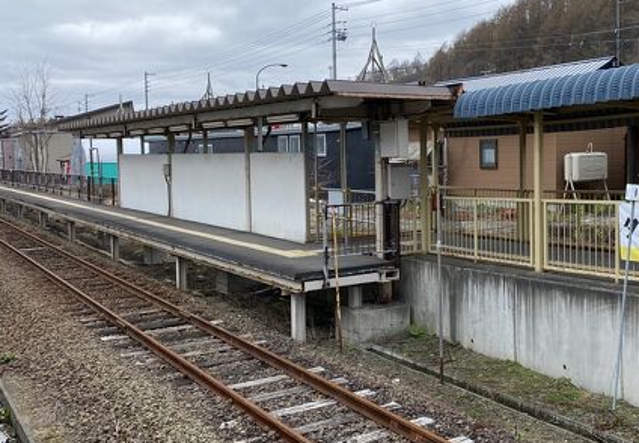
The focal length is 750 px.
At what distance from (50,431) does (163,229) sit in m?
10.8

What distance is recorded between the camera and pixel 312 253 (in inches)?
511

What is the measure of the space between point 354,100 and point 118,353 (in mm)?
5066

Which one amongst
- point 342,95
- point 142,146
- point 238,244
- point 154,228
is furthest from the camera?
point 142,146

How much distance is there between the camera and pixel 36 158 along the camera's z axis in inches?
2166

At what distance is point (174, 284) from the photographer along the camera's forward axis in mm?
16331

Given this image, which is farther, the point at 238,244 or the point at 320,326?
the point at 238,244

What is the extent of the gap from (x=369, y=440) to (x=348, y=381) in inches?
70.3

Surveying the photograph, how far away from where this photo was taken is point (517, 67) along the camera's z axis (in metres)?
53.7

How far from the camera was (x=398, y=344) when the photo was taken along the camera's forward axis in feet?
37.3

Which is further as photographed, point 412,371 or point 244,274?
point 244,274

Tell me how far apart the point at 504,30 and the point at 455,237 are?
5117 cm

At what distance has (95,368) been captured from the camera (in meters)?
9.53

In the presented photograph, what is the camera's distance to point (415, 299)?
11.8 metres

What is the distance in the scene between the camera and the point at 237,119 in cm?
1687

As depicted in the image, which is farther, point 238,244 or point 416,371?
point 238,244

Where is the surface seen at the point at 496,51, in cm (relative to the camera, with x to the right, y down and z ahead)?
(1381, -1325, 5729)

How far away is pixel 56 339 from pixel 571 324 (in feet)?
23.7

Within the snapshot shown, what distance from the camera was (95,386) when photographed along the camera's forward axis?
8.82 meters

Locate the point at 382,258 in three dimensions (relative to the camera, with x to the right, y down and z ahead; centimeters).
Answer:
(101, 59, 1196)

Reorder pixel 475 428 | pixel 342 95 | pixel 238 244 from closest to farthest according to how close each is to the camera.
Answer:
pixel 475 428, pixel 342 95, pixel 238 244

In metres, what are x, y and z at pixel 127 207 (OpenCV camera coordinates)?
(-6.46, -0.49, 25.98)

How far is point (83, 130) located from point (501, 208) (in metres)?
19.7
